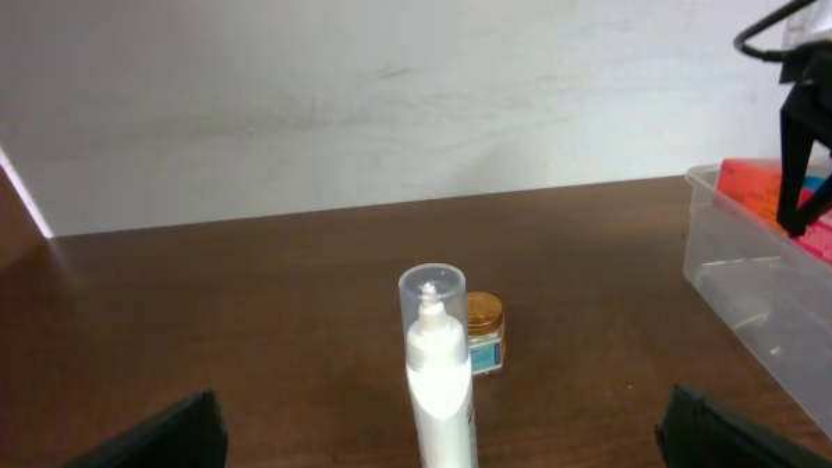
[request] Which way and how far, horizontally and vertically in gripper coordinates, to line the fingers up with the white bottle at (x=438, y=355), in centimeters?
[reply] Left 0.3 centimeters; down 5.1 centimeters
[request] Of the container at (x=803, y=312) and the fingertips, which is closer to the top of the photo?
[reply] The container at (x=803, y=312)
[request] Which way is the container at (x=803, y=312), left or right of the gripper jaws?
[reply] Right
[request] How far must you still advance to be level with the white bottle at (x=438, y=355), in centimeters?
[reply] 8.1 centimeters
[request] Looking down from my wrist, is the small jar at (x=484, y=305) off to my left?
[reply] No
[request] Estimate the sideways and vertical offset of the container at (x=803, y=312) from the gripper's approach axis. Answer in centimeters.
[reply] Right 21.9 centimeters; down 8.2 centimeters
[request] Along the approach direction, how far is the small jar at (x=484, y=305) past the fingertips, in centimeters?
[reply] 19.8 centimeters
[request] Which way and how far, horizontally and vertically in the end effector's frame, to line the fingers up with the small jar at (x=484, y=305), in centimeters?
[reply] Right 2.6 centimeters; down 10.1 centimeters
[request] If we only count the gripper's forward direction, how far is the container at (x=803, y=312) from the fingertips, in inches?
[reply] 6.3 inches
